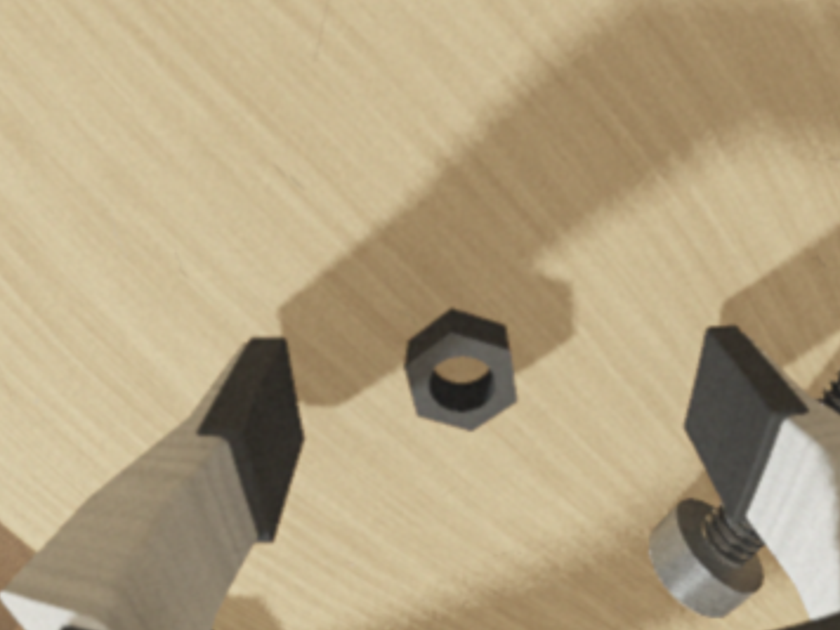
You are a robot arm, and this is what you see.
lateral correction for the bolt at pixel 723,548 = right
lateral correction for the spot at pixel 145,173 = left
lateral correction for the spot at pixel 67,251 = left
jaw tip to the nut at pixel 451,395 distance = 1 centimeter
